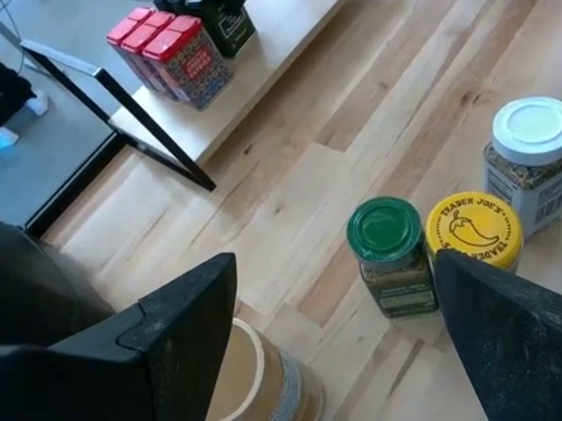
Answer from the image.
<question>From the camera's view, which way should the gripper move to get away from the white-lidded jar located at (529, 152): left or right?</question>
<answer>left</answer>
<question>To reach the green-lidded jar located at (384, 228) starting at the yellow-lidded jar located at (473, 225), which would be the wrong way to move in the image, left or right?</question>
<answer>right</answer>
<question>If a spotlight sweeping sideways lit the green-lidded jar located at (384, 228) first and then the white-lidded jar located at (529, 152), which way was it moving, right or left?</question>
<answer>right</answer>
